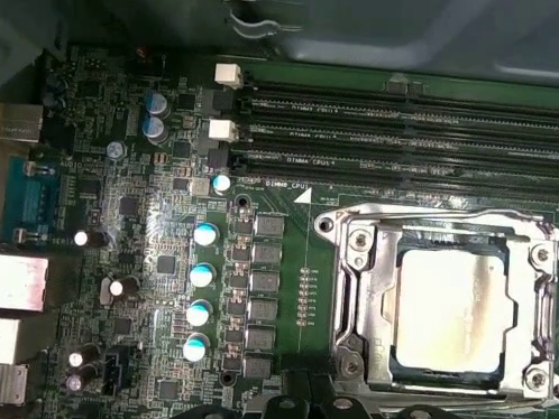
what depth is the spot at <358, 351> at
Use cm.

Approximately 16.8 centimetres

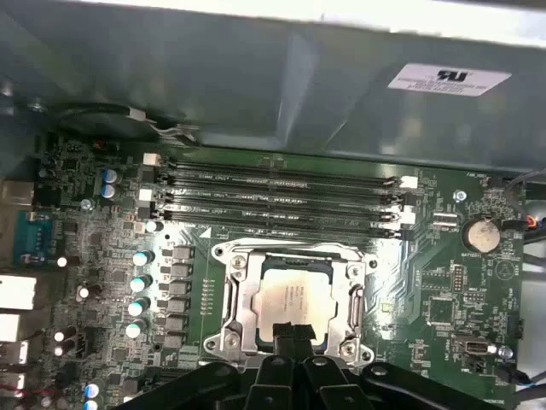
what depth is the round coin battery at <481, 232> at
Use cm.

Approximately 20.9 centimetres

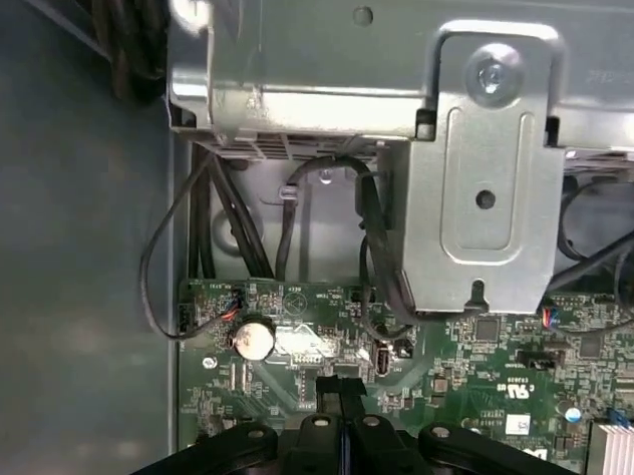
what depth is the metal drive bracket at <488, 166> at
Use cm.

Approximately 12.3 centimetres

